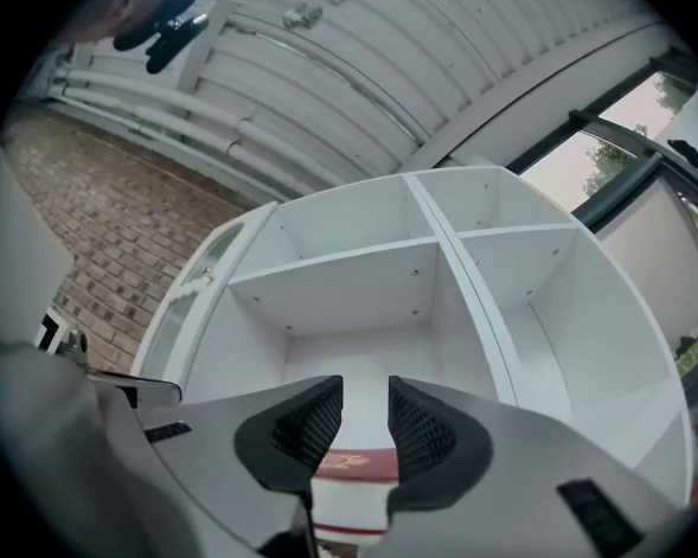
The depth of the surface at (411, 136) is 1196 millimetres.
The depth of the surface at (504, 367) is 119 millimetres.
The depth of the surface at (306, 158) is 1030 millimetres.
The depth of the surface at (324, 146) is 1294 millimetres.
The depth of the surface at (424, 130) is 1132 millimetres.
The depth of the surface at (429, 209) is 312 millimetres.
